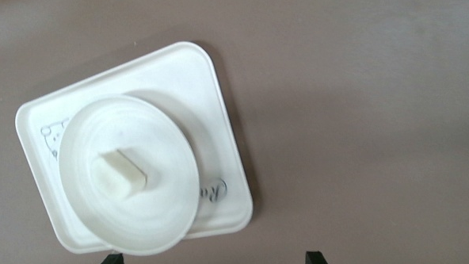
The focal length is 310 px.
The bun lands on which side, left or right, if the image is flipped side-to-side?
Right
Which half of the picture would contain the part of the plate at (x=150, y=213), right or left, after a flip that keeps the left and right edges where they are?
Left
